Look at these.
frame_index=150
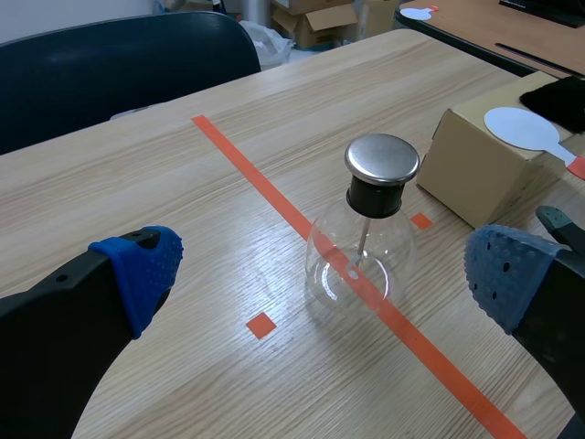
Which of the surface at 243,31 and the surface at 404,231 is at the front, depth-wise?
The surface at 404,231.
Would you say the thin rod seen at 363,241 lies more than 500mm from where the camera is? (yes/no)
No.
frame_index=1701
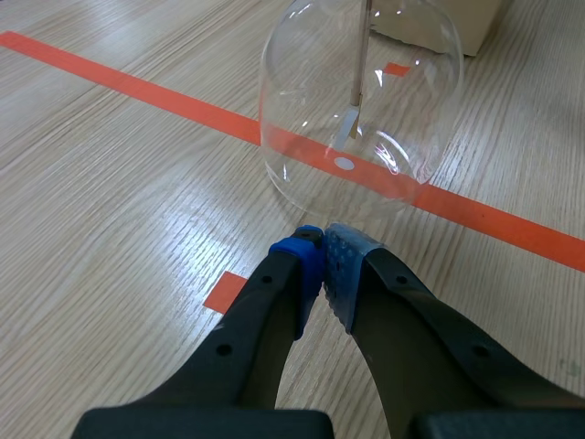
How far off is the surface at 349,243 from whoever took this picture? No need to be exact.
125mm.
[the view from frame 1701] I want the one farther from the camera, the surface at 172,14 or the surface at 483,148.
The surface at 172,14.
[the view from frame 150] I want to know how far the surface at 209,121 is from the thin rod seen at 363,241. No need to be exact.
340mm.
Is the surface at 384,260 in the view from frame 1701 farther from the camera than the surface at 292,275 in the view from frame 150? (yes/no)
No.
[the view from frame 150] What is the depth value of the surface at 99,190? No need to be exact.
415mm.
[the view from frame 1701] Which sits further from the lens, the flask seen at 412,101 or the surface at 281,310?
The flask seen at 412,101.
